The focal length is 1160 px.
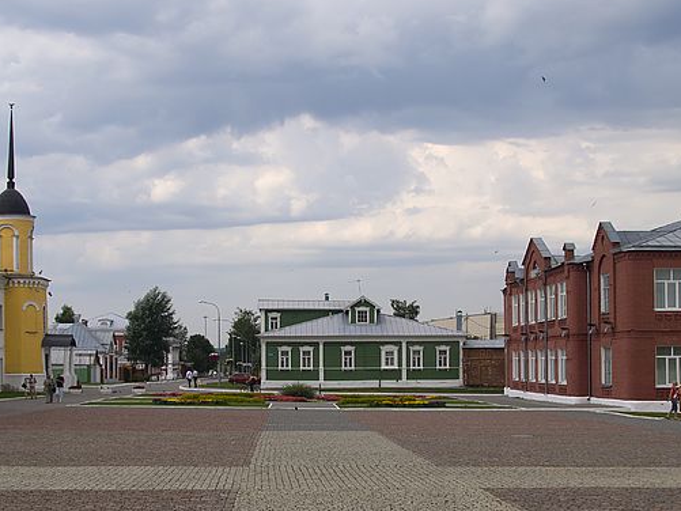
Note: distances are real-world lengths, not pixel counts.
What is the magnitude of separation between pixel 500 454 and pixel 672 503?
8649 millimetres

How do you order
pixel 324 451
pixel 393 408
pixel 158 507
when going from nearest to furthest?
pixel 158 507, pixel 324 451, pixel 393 408

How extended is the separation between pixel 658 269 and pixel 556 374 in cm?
1124

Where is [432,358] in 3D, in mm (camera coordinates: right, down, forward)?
(6348, 7058, 79424)

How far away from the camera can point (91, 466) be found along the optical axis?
63.2ft

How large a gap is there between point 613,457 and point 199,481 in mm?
9177

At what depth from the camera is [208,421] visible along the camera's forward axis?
115ft

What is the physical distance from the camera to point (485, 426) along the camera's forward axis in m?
34.2

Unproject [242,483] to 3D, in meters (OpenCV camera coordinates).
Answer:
(-1.43, 3.32, 16.73)

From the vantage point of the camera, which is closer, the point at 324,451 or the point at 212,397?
the point at 324,451

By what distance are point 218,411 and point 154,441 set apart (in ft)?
55.7

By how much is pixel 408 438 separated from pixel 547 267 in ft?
110

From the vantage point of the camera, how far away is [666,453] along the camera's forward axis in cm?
2348

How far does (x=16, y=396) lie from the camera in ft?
225

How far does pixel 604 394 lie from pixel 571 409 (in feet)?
13.7

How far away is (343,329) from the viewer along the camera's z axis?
78.7 m

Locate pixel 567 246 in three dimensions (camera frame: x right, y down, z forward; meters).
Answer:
(10.79, -0.41, 55.28)

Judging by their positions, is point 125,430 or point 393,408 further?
point 393,408

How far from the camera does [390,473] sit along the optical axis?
18273mm

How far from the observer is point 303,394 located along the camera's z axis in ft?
184

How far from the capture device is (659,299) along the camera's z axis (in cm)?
4795

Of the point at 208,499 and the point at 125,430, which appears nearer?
the point at 208,499

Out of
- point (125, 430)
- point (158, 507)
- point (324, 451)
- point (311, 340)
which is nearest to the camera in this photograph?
point (158, 507)
